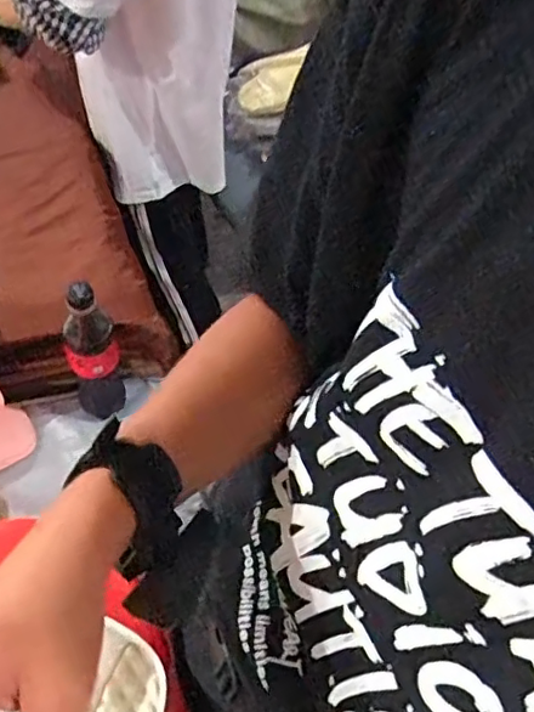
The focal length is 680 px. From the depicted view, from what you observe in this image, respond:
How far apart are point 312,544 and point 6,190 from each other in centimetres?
78.3

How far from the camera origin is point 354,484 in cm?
35.9

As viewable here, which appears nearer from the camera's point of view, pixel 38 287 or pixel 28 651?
pixel 28 651

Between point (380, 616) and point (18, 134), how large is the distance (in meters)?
0.958

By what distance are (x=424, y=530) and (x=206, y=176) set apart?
3.210 feet

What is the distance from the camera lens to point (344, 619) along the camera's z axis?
1.203ft

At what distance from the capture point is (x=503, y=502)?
26.9cm

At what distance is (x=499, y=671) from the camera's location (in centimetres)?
28.7

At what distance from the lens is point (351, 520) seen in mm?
360

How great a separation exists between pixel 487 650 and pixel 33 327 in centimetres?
71.1

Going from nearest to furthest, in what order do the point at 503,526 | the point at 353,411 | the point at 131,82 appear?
the point at 503,526, the point at 353,411, the point at 131,82

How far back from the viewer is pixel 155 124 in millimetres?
1101

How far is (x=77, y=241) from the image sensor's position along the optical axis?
949mm

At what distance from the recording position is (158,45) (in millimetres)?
1011

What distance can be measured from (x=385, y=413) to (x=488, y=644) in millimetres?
105

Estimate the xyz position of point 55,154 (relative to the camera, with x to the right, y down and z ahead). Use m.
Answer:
(-0.323, -0.304, 1.022)

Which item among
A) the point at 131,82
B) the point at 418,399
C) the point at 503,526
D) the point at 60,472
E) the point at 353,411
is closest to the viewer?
the point at 503,526

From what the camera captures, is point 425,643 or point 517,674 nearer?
point 517,674

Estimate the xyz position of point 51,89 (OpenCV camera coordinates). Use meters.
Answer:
(-0.359, -0.440, 1.120)

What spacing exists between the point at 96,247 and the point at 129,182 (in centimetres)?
22.6

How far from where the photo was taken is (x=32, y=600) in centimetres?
29.2

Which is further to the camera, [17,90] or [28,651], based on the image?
[17,90]

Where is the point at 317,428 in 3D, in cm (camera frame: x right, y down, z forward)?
(2.6, 4.0, 37.7)
